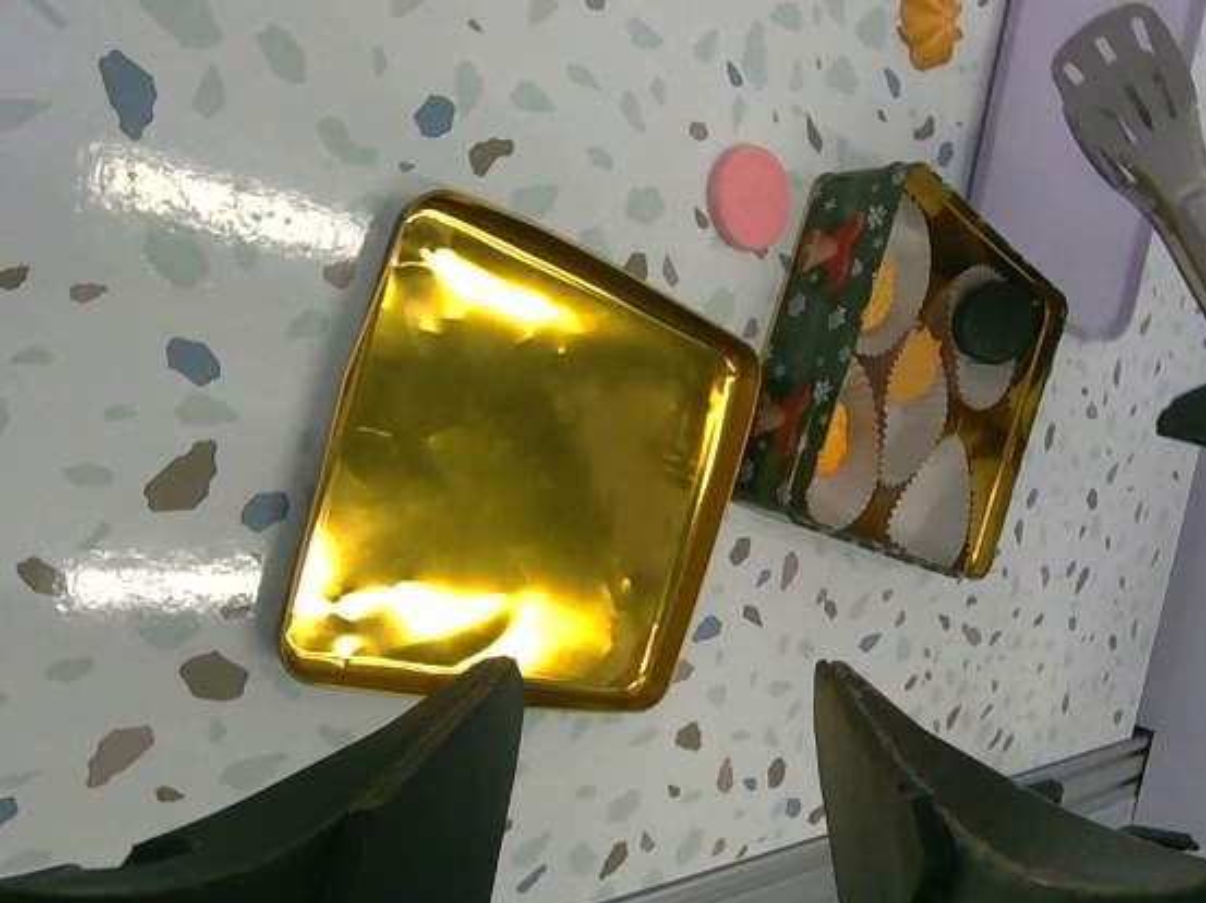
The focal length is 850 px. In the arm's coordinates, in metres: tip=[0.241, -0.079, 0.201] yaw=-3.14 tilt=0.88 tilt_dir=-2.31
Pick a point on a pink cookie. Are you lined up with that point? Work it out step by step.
Pink cookie: at (749, 190)
Where the gripper would land if it went straight down: (328, 498)
Gap right in the image ≈ 0.188 m
Gap up in the image ≈ 0.117 m
Image right, in the arm's axes = (cos(yaw), sin(yaw)) = (cos(-3.14), sin(-3.14)) = (-1.000, -0.002)
Image up, in the arm's axes = (-sin(yaw), cos(yaw)) = (0.002, -1.000)
Move = gap right * image right + gap up * image up = 0.188 * (-1.000, -0.002) + 0.117 * (0.002, -1.000) = (-0.188, -0.117) m
Goal = tip + move = (0.241, -0.079) + (-0.188, -0.117) = (0.053, -0.196) m
Distance to move = sqrt((-0.188)^2 + (-0.117)^2) = 0.221 m
Lined up (within 0.02 m)? 0.221 >= 0.02, so no
